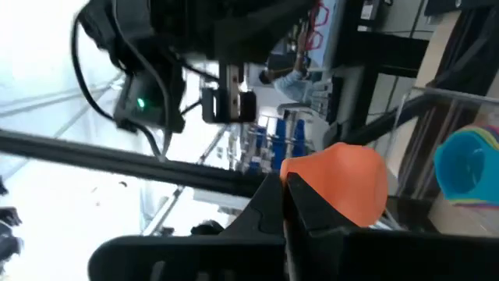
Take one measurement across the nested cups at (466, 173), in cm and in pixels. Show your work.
True size ≈ 8.0 cm
Opposite edges: (466, 126), (466, 205)
Apparent size = 205 - 126 = 79 px
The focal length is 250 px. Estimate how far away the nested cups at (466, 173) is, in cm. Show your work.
Distance from the camera = focal length * true size / apparent size = 250 * 8.0 / 79 = 25.3 cm
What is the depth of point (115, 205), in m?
3.091
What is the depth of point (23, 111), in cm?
203.2
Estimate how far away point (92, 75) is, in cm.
259.1
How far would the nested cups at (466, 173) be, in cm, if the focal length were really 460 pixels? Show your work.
Distance from the camera = focal length * true size / apparent size = 460 * 8.0 / 79 = 46.6 cm
